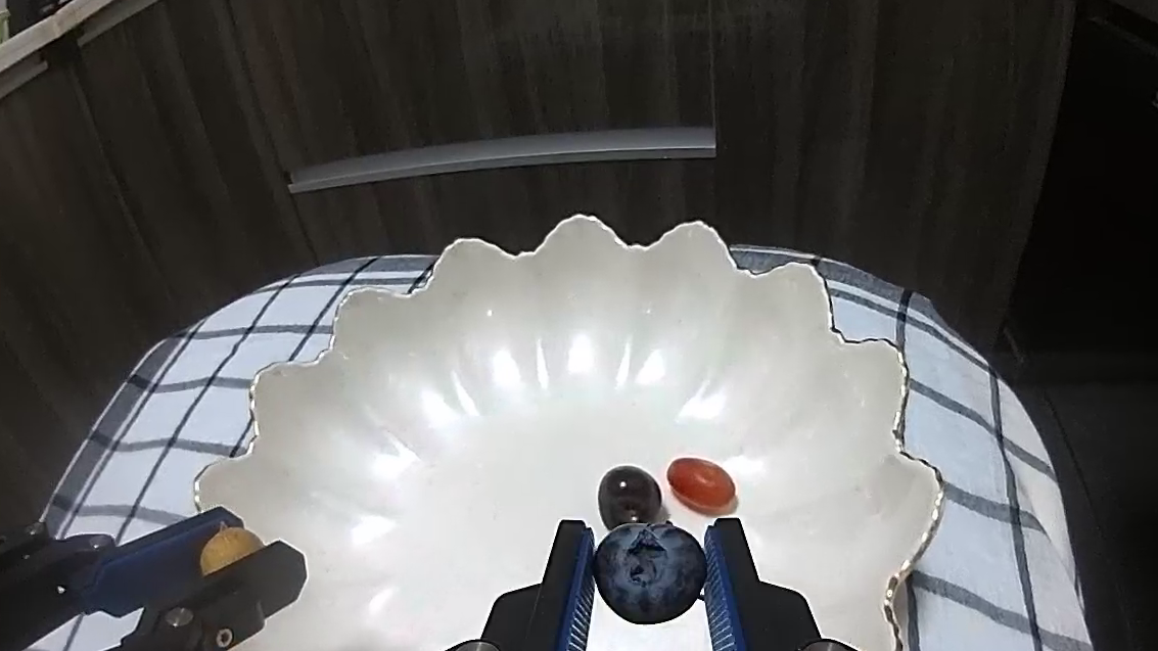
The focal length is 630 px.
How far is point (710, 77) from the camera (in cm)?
63.1
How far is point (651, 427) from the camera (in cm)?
29.5
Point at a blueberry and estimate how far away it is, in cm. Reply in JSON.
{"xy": [648, 572], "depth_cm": 10.5}
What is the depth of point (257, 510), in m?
0.228
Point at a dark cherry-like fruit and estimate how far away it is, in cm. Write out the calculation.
Location: (629, 494)
Endpoints: (598, 501), (660, 491)
Span in the image = sqrt((660 - 598)**2 + (501 - 491)**2) = 63 px
Physical span ~ 2.4 cm
Distance = focal length * physical span / span in the image = 630 * 2.4 / 63 = 24.0 cm
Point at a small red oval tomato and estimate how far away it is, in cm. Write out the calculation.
Location: (700, 485)
Endpoints: (667, 468), (736, 503)
Span in the image = sqrt((736 - 667)**2 + (503 - 468)**2) = 77 px
Physical span ~ 3.1 cm
Distance = focal length * physical span / span in the image = 630 * 3.1 / 77 = 25.4 cm
